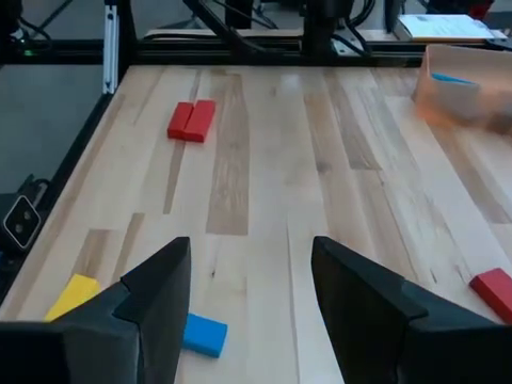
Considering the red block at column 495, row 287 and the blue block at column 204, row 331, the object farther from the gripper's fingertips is the red block.
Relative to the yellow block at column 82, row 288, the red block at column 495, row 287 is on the right in the image.
